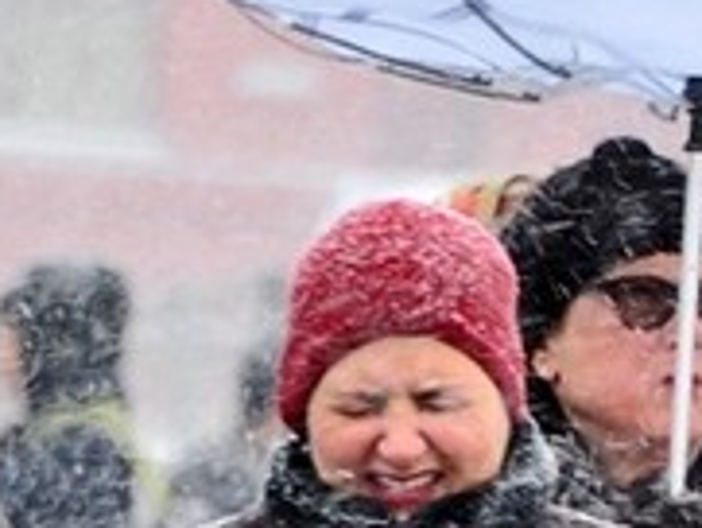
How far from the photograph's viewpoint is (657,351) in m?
7.59

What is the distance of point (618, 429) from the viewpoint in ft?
24.9

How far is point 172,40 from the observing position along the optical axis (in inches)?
2260

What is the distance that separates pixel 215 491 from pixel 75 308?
268 cm

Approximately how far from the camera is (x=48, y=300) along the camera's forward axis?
14275mm

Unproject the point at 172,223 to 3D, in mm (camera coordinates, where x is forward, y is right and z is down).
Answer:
(56514, -1102, -251)

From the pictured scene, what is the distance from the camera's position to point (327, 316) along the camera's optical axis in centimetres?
627

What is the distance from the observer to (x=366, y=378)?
6.20 meters

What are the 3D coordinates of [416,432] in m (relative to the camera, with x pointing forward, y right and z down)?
(6.14, 0.04, 0.11)

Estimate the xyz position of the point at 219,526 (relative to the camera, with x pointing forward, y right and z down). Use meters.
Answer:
(6.22, -0.09, 0.18)

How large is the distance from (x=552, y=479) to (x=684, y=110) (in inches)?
84.5

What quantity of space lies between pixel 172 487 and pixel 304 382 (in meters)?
10.8

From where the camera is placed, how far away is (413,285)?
625cm

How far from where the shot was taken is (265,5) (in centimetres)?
795

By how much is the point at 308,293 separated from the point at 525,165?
48952 mm

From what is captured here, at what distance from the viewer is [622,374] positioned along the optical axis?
24.9 feet
